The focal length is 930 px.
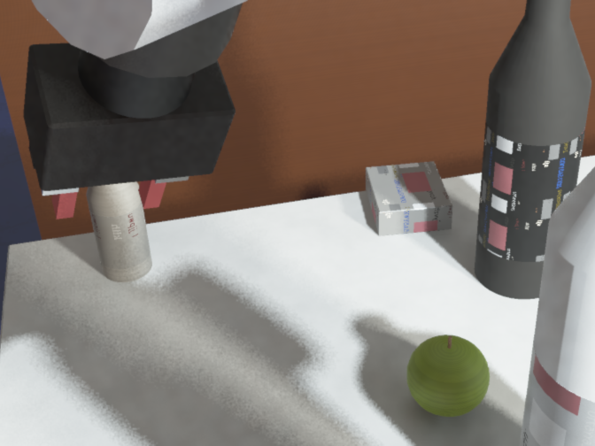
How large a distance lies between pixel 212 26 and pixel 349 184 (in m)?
0.854

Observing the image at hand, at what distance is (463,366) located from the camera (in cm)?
65.2

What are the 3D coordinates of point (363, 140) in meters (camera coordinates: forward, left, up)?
(1.214, -0.086, 0.108)

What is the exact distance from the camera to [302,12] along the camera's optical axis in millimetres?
1098

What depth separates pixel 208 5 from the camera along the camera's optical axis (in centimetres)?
36.3

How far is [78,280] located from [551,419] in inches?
18.60

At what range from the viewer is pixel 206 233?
888 millimetres

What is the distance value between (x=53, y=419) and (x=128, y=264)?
16.9 cm

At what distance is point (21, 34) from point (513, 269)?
614 millimetres

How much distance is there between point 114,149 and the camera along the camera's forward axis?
473mm

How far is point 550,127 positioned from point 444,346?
181mm

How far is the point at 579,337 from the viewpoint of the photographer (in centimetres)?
46.5

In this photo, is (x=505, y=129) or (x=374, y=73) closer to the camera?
(x=505, y=129)

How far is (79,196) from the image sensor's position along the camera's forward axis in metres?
1.176

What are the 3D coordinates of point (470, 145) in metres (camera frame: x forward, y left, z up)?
(1.253, -0.233, 0.104)

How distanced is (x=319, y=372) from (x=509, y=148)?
0.745ft

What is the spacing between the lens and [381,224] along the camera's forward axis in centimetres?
86.2

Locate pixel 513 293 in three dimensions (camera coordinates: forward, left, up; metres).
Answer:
(0.784, -0.182, -0.059)

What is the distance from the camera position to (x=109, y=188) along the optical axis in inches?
30.74
